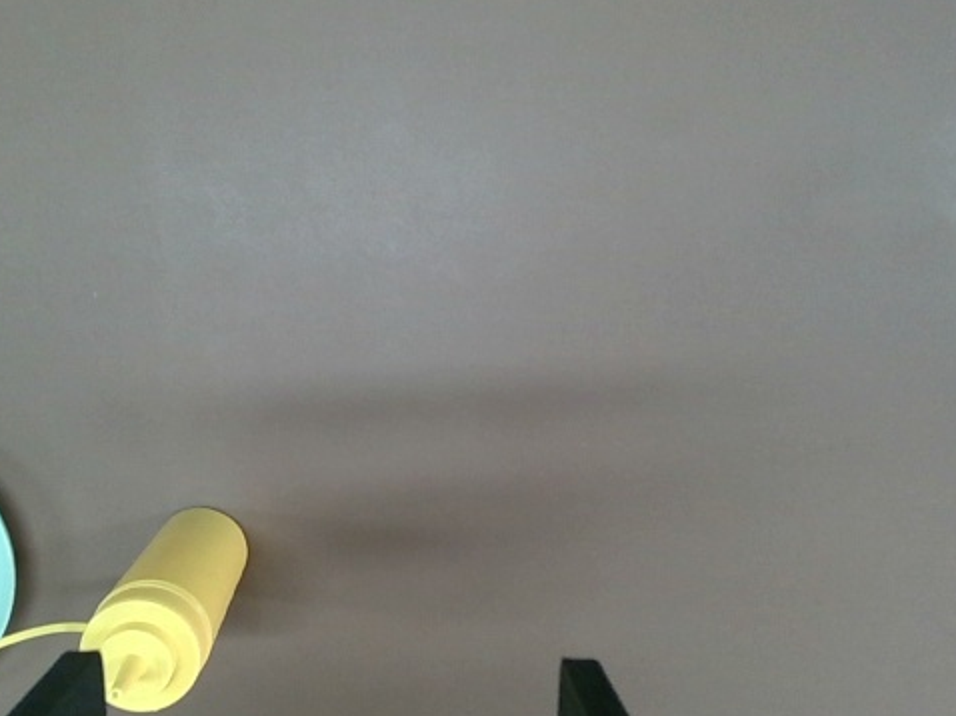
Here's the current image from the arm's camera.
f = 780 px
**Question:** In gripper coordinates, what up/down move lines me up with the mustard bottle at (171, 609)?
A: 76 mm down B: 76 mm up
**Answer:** A

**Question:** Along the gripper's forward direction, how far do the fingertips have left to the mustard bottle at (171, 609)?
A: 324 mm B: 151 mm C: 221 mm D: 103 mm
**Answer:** C

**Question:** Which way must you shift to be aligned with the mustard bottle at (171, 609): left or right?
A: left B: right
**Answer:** A

